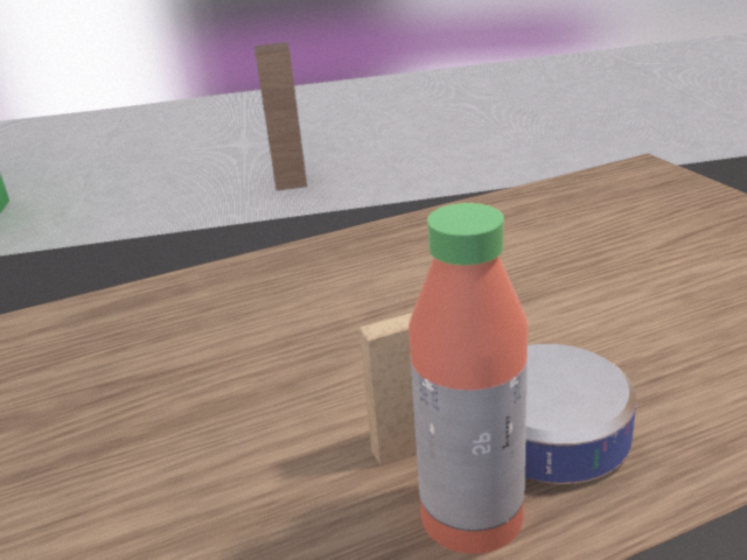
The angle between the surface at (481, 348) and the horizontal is 69°.
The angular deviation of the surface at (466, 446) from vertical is 0°.
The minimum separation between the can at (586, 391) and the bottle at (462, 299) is 7 millimeters.
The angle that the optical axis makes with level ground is 29°.
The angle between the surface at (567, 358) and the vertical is 90°.
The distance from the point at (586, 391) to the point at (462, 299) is 137 millimeters.
